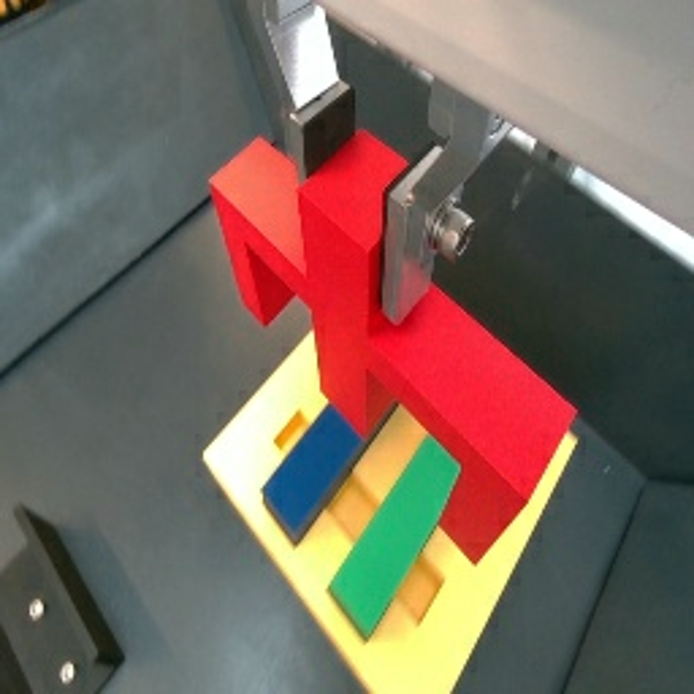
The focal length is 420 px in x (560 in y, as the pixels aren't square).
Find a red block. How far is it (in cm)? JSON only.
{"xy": [497, 418], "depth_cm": 13.1}
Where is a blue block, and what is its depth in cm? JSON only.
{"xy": [307, 481], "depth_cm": 31.8}
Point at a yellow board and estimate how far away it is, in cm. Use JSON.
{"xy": [424, 641], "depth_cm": 30.3}
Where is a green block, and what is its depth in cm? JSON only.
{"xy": [375, 570], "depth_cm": 29.4}
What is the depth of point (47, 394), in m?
0.429
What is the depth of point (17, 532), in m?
0.375
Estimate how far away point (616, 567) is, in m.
0.369
